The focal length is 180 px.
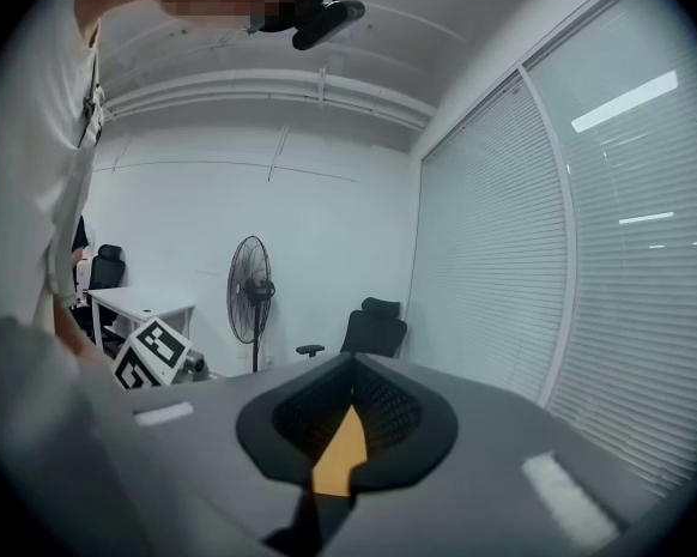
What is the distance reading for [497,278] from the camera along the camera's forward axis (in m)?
0.653

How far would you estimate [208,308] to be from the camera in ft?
4.830

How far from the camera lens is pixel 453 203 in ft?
3.203

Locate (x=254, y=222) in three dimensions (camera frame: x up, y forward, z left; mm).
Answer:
(503, 1496, 860)

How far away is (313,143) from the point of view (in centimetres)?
152.0

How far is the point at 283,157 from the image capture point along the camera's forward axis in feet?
4.899

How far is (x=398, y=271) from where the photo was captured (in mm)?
1645

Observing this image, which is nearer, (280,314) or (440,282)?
(440,282)

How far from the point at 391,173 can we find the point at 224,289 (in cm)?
196.5

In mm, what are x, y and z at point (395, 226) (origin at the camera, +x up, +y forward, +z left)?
(491, 1649, -453)

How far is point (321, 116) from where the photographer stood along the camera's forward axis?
4.959ft

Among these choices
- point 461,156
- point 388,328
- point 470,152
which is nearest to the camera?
point 470,152

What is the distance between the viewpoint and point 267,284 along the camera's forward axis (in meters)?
1.309

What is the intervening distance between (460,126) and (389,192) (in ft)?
2.846

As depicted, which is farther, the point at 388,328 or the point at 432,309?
the point at 388,328

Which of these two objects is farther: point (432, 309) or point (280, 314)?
point (280, 314)

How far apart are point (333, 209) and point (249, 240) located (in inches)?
31.02

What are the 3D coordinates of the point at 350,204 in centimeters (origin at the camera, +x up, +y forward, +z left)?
(68.9, 159.2, -1.5)

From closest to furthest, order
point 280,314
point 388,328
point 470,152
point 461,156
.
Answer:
point 470,152 < point 461,156 < point 388,328 < point 280,314

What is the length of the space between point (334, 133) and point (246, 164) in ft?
3.134

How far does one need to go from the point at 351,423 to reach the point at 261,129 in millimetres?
2438

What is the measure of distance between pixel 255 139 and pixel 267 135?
130mm

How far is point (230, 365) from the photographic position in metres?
1.517
